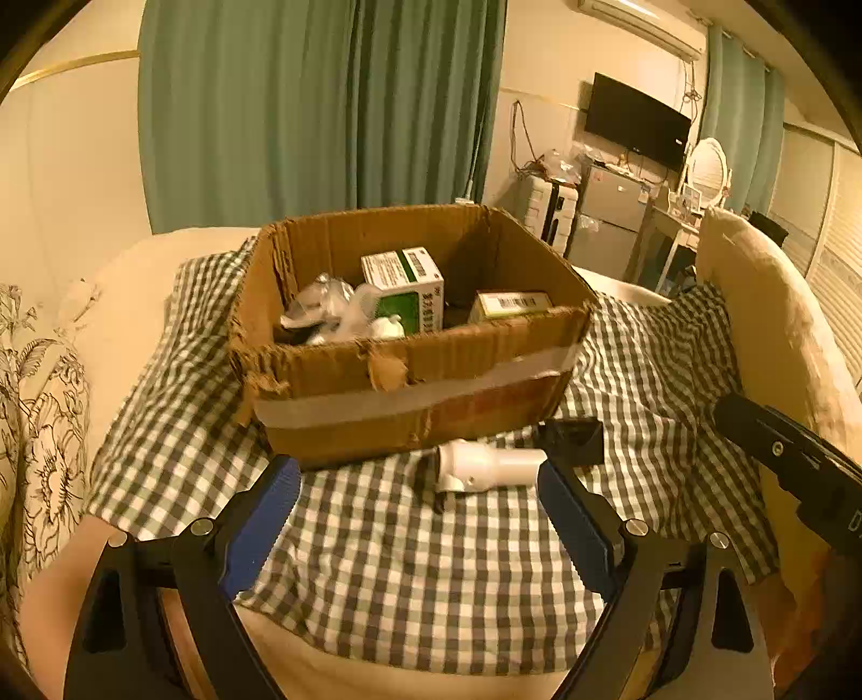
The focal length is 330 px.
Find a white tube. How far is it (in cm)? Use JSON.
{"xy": [485, 471], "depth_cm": 25.8}
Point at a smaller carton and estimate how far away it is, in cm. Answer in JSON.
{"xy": [512, 303], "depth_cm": 28.7}
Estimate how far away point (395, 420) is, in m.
0.234
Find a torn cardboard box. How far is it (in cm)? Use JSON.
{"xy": [409, 377], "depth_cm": 19.9}
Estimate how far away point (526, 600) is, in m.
0.200
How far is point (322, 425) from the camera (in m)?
0.218
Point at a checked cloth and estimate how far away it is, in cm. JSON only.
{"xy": [431, 565], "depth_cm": 22.3}
